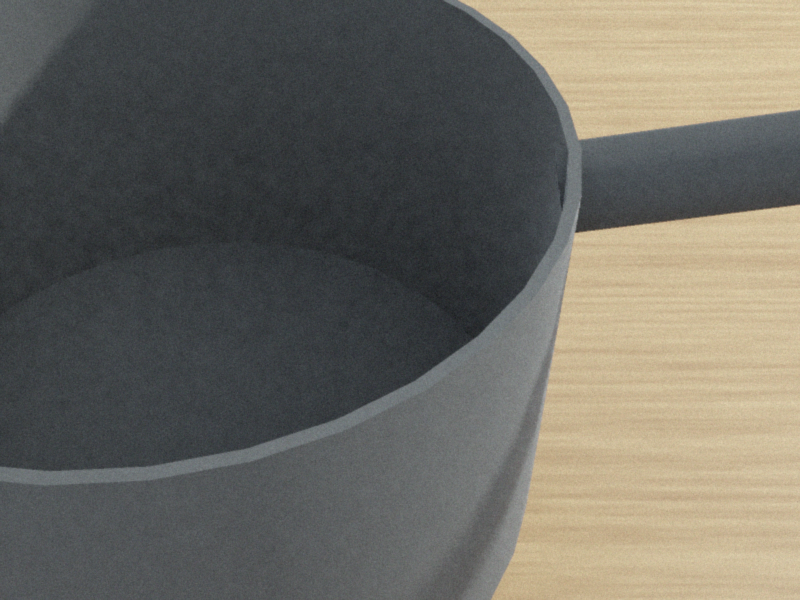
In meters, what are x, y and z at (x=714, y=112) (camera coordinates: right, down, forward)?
(0.132, -0.079, 0.480)

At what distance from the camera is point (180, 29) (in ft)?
1.16

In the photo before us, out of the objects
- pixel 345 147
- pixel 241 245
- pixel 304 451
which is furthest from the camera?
pixel 241 245

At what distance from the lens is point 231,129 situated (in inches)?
14.94

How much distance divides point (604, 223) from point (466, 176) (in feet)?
0.27

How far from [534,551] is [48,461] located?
0.14 meters

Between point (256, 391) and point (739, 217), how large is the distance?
0.20 metres

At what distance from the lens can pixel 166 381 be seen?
362mm

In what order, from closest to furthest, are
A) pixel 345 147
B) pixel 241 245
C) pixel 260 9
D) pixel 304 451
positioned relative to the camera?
pixel 304 451 < pixel 260 9 < pixel 345 147 < pixel 241 245

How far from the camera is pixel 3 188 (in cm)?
36.1

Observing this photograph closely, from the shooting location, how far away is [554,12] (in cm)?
54.0

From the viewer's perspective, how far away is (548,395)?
1.193ft

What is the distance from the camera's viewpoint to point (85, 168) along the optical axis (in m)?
0.38

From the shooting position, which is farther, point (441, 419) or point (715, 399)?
point (715, 399)

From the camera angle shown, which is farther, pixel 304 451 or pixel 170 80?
pixel 170 80

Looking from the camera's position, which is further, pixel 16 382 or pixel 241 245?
pixel 241 245

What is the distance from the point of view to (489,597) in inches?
12.08

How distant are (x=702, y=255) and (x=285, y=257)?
15.0 cm

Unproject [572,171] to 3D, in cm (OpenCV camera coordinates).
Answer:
(3.9, -2.9, 25.9)

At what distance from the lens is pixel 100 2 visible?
13.50 inches

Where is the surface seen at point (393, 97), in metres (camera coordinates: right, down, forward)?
(-0.002, -0.062, 0.350)

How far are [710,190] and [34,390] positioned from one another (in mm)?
217

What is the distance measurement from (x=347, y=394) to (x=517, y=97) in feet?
0.36
